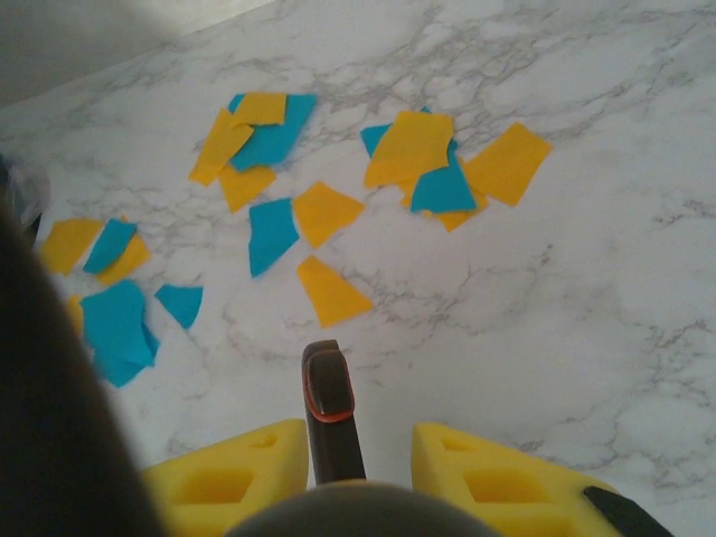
Of the two, the dark brush handle and the paper scraps, which one is farther back? Answer: The paper scraps
What width must the gripper clear to close on the paper scraps (inches)? Answer: ~1.7 in
What depth would a depth sensor at the camera report for the table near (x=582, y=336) (inches)? Answer: ~10.4 in
